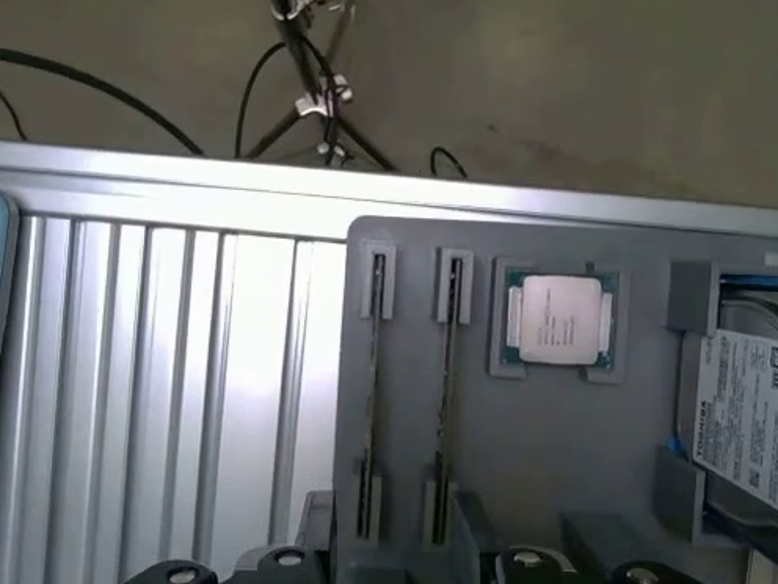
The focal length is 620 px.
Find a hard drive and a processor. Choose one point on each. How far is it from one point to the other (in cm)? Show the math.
Hard drive: pixel (767, 418), depth ≈ 23.3 cm
Processor: pixel (557, 317), depth ≈ 29.4 cm
Gap across the image ≈ 6.9 cm
Depth gap = 29.4 - 23.3 = 6.1 cm
Total distance = √(gap across the image² + depth gap²) = √(6.9² + 6.1²) = 9.2 cm
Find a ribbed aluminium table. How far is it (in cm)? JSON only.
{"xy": [190, 363], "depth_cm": 32.6}
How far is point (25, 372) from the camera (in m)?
0.327
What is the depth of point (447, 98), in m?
1.173
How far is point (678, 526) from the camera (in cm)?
28.2
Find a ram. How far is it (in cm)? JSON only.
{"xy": [374, 382], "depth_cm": 29.3}
